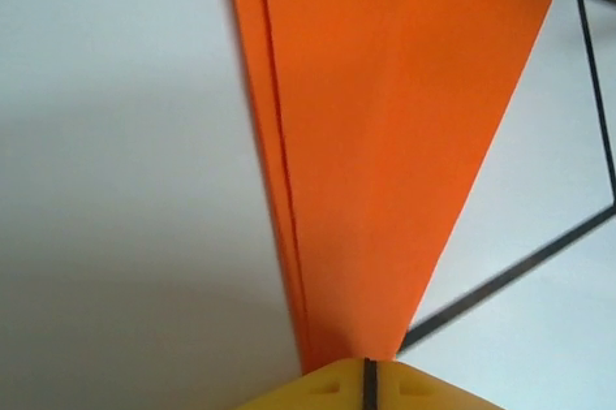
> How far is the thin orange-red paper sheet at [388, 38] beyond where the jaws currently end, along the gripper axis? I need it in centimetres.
3.9 centimetres
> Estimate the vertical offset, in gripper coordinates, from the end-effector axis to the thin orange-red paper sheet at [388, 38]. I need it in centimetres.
up by 5.6 centimetres
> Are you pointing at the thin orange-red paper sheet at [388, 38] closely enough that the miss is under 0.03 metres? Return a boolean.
false
